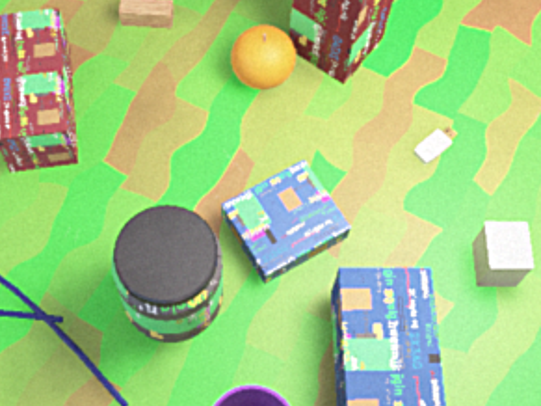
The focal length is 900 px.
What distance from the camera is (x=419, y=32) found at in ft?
3.041

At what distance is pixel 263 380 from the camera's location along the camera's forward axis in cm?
77.9

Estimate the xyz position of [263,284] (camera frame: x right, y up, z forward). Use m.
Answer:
(-0.007, -0.072, 0.813)

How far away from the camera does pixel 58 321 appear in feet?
2.578

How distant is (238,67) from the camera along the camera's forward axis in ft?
2.811

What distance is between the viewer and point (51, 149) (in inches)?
32.13

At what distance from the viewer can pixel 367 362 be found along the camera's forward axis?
0.720 meters

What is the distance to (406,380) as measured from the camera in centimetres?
71.6

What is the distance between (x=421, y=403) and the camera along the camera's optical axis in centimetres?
70.9

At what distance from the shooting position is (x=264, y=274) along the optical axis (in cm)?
78.9
